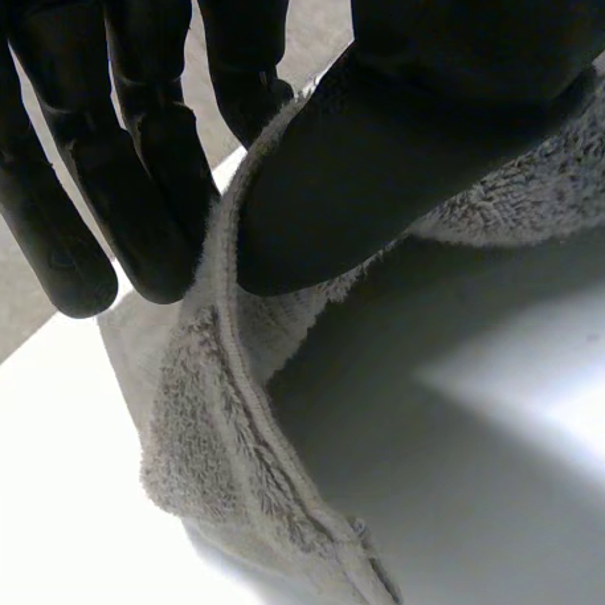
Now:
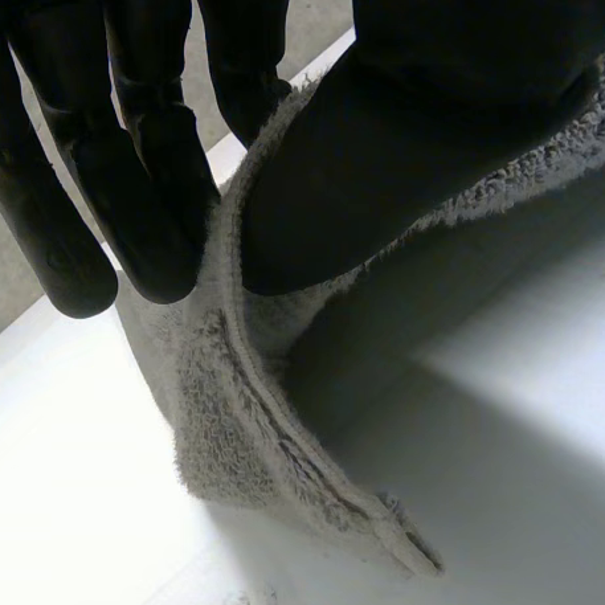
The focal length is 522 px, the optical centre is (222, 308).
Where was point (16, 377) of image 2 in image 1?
[4, 423]
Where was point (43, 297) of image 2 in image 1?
[32, 336]
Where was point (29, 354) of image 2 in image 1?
[18, 397]
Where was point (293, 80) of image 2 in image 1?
hidden
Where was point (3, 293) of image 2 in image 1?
out of view
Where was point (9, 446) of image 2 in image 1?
out of view
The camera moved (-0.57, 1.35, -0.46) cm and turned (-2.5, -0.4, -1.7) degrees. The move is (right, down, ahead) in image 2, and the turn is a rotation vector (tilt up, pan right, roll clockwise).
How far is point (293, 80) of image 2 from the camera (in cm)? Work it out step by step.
Match in image 1: hidden, so can't triangulate
Depth by eye ≈ 66.4 cm
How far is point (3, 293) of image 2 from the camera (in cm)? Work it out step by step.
Match in image 1: out of view, so can't triangulate
Depth by eye ≈ 65.2 cm
